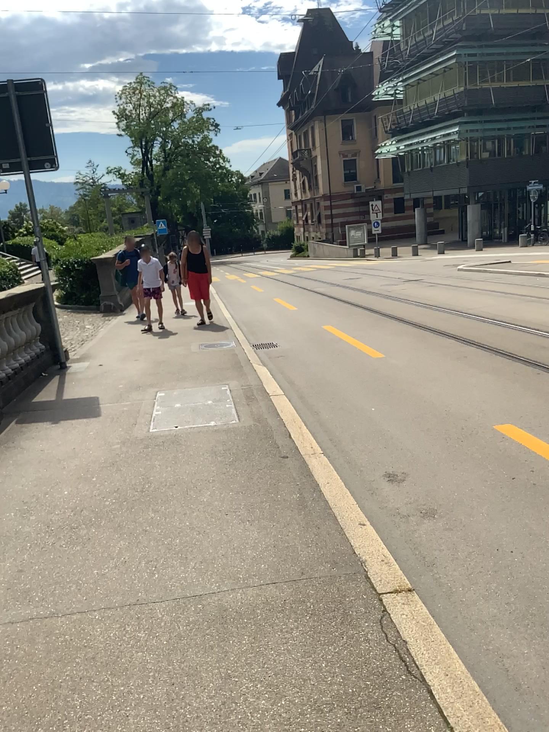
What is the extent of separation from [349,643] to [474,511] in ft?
4.54

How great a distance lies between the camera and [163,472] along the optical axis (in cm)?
403

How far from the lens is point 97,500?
11.9ft

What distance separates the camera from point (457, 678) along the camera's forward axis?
2006 mm

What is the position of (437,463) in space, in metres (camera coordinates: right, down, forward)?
(1.08, 0.69, 4.02)

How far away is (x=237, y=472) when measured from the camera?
3.91 m

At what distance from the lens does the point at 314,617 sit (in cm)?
234

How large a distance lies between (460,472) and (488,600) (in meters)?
1.43

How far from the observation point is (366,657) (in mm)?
2113

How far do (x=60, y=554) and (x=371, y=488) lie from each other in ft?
5.96

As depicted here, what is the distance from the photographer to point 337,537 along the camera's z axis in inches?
116

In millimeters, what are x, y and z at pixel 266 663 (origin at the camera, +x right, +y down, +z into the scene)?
(-25, 1055, 2111)

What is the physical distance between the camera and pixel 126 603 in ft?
8.34

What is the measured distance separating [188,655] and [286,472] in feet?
5.65

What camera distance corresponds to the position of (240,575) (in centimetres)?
269

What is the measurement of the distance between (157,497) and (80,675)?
1.49 meters

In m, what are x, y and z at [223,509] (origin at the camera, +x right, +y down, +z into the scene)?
(-0.28, 0.84, 3.38)
